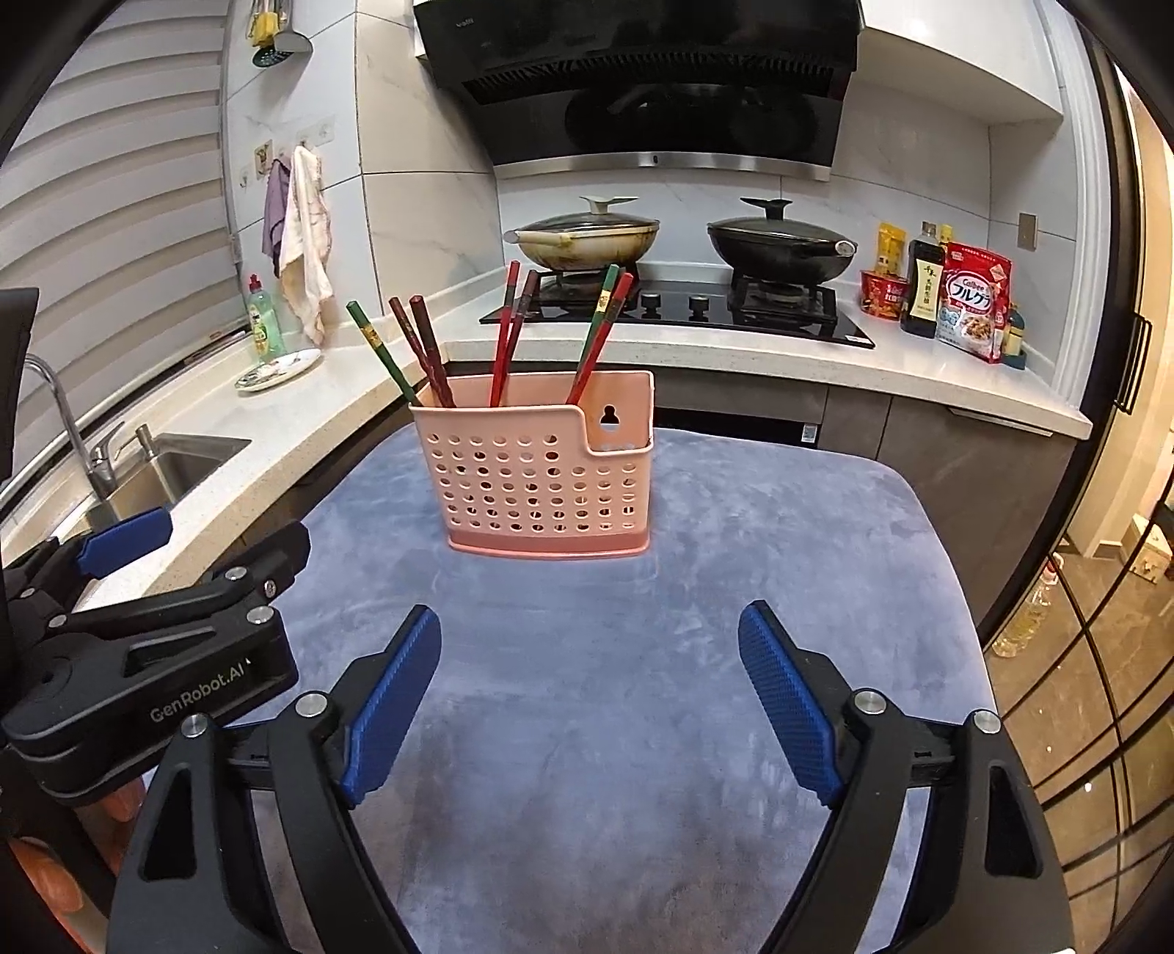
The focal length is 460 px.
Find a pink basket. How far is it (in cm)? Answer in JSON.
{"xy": [540, 478], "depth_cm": 34.8}
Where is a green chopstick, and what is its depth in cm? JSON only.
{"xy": [356, 312], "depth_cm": 26.0}
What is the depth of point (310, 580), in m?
0.37
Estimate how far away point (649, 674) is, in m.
0.30
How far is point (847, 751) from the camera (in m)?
0.07
